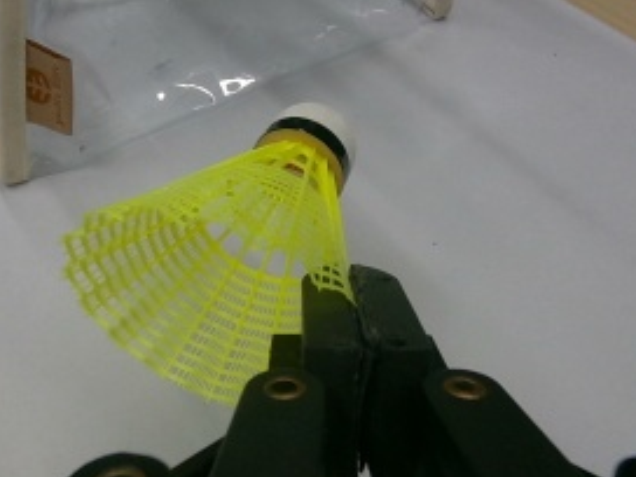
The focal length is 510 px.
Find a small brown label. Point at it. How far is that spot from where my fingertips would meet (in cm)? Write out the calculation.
Where the fingertips would meet: at (343, 307), depth ≈ 11.2 cm
Small brown label: at (47, 87), depth ≈ 18.7 cm
Ahead = object depth − fingertip depth = 18.7 − 11.2 = 7.5 cm
Right of the fingertips ≈ -10.3 cm
Down from the fingertips ≈ -7.7 cm
Total distance = √(ahead² + right² + down²) = √(7.5² + (-10.3)² + (-7.7)²) = 14.9 cm
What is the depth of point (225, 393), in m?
0.11
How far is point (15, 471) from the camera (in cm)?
15.1
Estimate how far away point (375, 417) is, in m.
0.08
